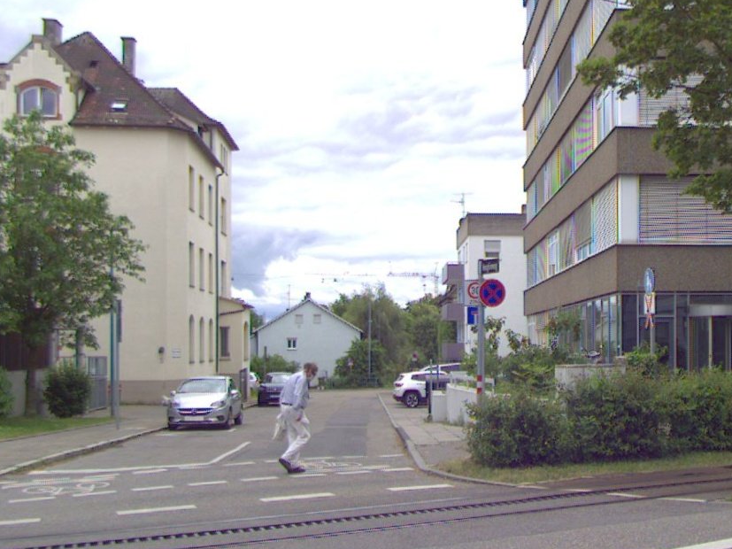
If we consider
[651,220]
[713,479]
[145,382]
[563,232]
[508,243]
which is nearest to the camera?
[713,479]

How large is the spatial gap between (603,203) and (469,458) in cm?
1652

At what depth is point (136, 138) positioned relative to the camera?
4106 centimetres

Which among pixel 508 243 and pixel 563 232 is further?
pixel 508 243

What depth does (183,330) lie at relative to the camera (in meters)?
41.3

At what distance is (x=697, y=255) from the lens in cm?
2477

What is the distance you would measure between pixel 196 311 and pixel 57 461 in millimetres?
29690

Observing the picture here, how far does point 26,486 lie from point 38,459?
459cm

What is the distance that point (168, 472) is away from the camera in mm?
12024

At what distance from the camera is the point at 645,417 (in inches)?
476

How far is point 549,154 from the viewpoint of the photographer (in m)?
37.8

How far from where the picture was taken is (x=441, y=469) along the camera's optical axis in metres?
11.4

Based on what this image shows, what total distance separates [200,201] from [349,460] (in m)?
34.5

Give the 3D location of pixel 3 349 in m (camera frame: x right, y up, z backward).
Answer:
(-10.74, -2.19, -27.30)

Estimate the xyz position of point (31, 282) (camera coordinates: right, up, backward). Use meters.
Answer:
(-8.85, -0.26, -24.46)

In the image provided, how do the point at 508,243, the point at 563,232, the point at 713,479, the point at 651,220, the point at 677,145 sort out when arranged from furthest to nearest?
the point at 508,243
the point at 563,232
the point at 651,220
the point at 677,145
the point at 713,479

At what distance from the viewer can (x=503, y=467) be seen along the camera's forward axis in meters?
11.1

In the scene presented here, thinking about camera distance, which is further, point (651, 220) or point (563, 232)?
point (563, 232)

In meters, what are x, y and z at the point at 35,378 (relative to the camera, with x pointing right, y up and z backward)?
(-10.55, -3.27, -29.39)

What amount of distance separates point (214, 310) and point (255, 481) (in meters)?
39.2

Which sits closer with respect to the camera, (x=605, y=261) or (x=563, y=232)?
(x=605, y=261)

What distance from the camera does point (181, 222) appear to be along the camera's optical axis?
41.4 metres

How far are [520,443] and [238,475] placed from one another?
12.4 ft
